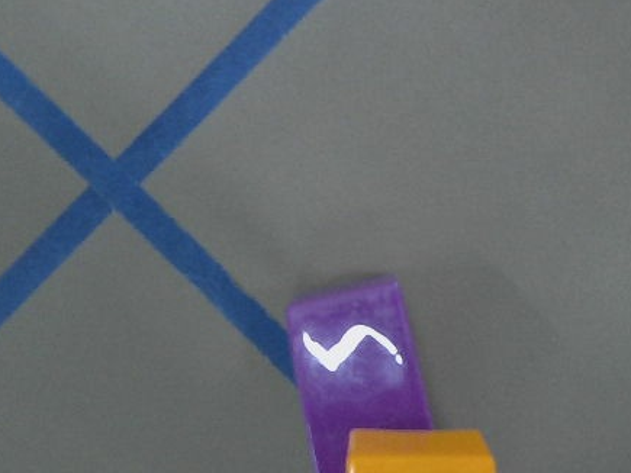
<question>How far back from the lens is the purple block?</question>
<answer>about 17.2 cm</answer>
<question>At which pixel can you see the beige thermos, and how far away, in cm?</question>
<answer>I can't see the beige thermos here.</answer>
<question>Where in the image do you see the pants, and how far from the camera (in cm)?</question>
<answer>I can't find the pants in this picture.</answer>
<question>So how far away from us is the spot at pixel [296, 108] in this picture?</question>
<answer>about 19.4 cm</answer>
